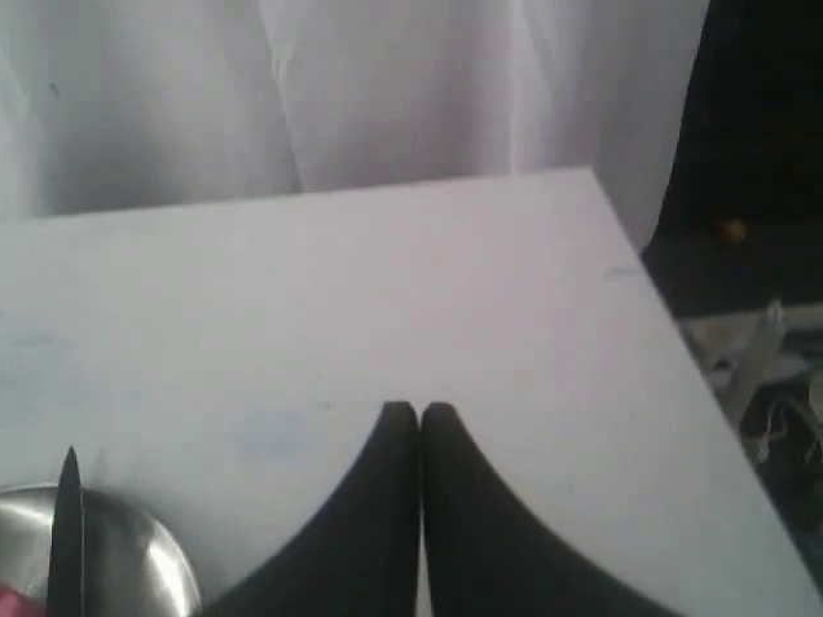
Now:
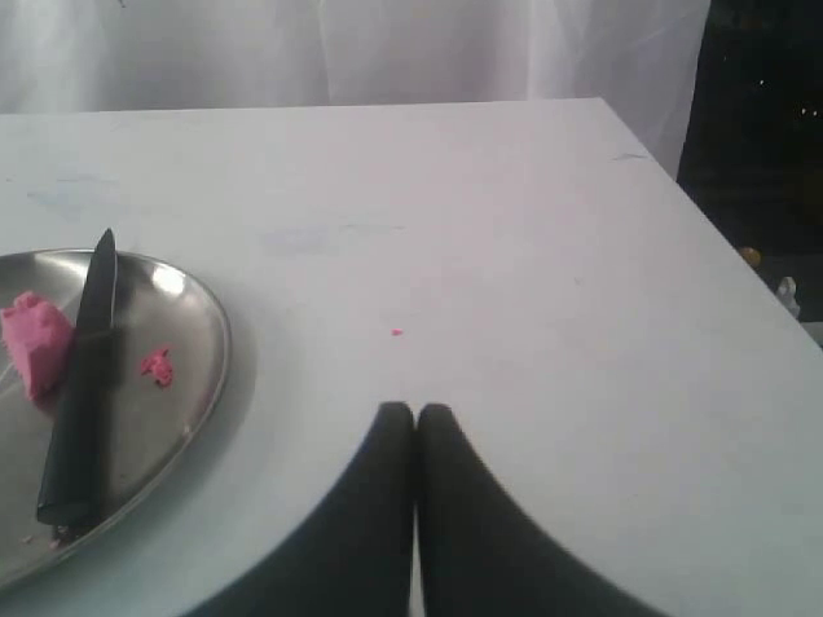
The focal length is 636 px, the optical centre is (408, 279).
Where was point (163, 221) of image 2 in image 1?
[129, 404]
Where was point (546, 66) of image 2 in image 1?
[531, 128]
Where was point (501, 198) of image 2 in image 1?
[491, 344]
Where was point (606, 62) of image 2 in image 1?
[595, 121]
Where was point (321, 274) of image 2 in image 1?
[305, 484]
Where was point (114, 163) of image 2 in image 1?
[70, 306]
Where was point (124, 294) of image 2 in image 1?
[95, 539]
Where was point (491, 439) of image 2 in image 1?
out of view
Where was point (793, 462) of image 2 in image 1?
out of view
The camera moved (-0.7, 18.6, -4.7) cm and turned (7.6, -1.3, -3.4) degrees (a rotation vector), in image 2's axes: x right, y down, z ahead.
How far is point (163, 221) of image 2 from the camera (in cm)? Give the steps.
Match in image 1: (129, 404)
Lens distortion: small
Without the rotation = (129, 404) rotated by (-7.6, 1.3, 3.4) degrees = (127, 476)
Shift in y = 476 − 221 = 255 px
Pixels from centre = 476 − 279 = 197 px
Depth = (focal length × move down − pixels from centre × move ahead) ÷ shift = (636 × 18.6 − 197 × (-4.7)) ÷ 255 = (11829.6 − (-925.9)) ÷ 255 = 12755.5 ÷ 255 = 50.0 cm
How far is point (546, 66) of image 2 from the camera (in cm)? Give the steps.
Match in image 1: (531, 128)
Lens distortion: small
Without the rotation = (531, 128) rotated by (-7.6, 1.3, 3.4) degrees = (549, 222)
Shift in y = 222 − 66 = 156 px
Pixels from centre = 222 − 279 = -57 px
Depth = (focal length × move down − pixels from centre × move ahead) ÷ shift = (636 × 18.6 − (-57) × (-4.7)) ÷ 156 = (11829.6 − 267.9) ÷ 156 = 11561.7 ÷ 156 = 74.1 cm
